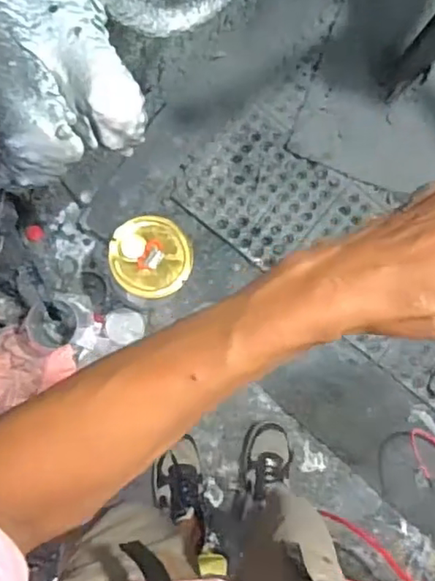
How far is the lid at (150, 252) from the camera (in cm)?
116.3
